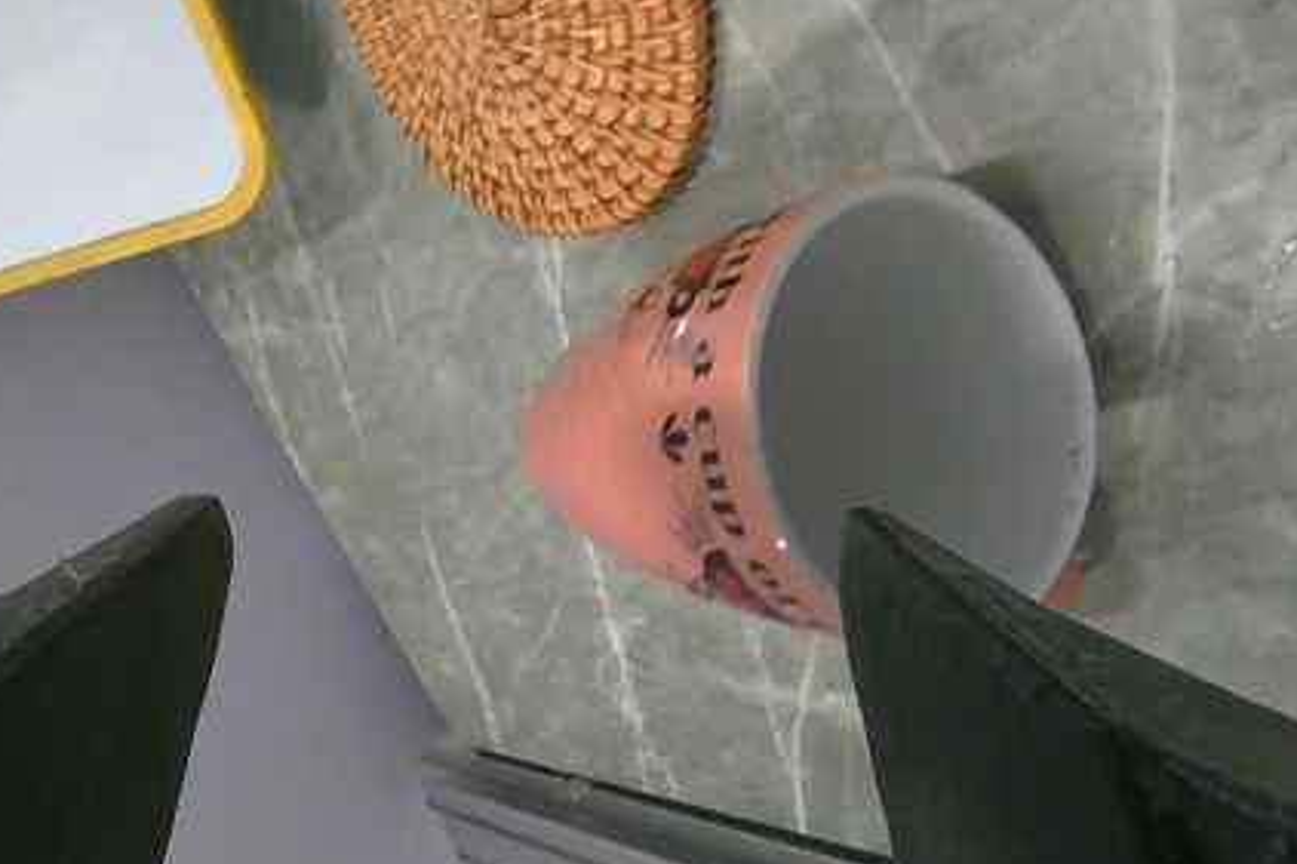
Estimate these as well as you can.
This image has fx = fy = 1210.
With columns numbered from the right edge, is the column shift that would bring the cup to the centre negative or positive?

Positive.

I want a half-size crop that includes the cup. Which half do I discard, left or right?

Left.

